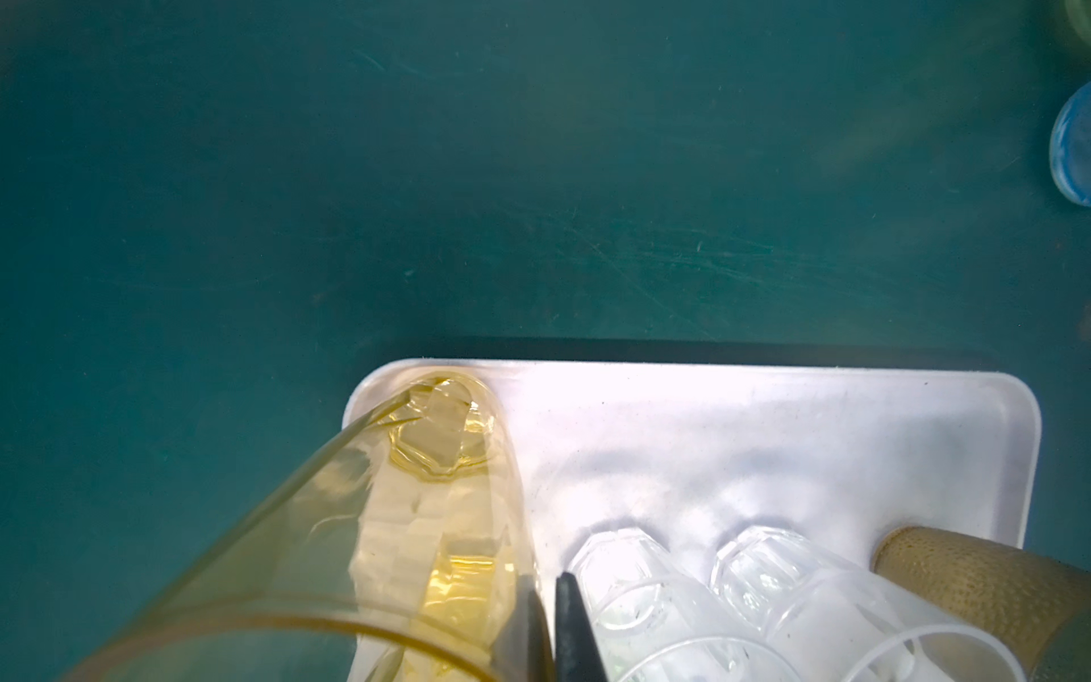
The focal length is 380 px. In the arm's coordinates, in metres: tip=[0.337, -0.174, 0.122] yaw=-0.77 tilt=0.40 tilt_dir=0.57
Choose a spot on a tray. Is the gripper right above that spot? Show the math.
Tray: pixel (687, 450)
Where the gripper would land: (515, 465)
Offset right in the picture ≈ 0.093 m
Offset up in the picture ≈ 0.004 m
Picture right, in the arm's axes = (cos(yaw), sin(yaw)) = (cos(-0.77), sin(-0.77)) = (0.718, -0.696)
Picture up, in the arm's axes = (-sin(yaw), cos(yaw)) = (0.696, 0.718)
Move = offset right × picture right + offset up × picture up = 0.093 × (0.718, -0.696) + 0.004 × (0.696, 0.718) = (0.070, -0.062) m
Goal = tip + move = (0.337, -0.174) + (0.070, -0.062) = (0.407, -0.236) m
Length of the move = √(0.070² + (-0.062)²) = 0.094 m
Lined up (within 0.02 m)? 0.094 ≥ 0.02, so no
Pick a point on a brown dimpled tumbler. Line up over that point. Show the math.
Brown dimpled tumbler: pixel (971, 586)
Where the gripper would land: (515, 465)
Offset right in the picture ≈ 0.215 m
Offset up in the picture ≈ -0.049 m
Picture right, in the arm's axes = (cos(yaw), sin(yaw)) = (cos(-0.77), sin(-0.77)) = (0.718, -0.696)
Picture up, in the arm's axes = (-sin(yaw), cos(yaw)) = (0.696, 0.718)
Move = offset right × picture right + offset up × picture up = 0.215 × (0.718, -0.696) + (-0.049) × (0.696, 0.718) = (0.120, -0.185) m
Goal = tip + move = (0.337, -0.174) + (0.120, -0.185) = (0.457, -0.359) m
Length of the move = √(0.120² + (-0.185)²) = 0.221 m
Lined up already (within 0.02 m)? 0.221 ≥ 0.02, so no
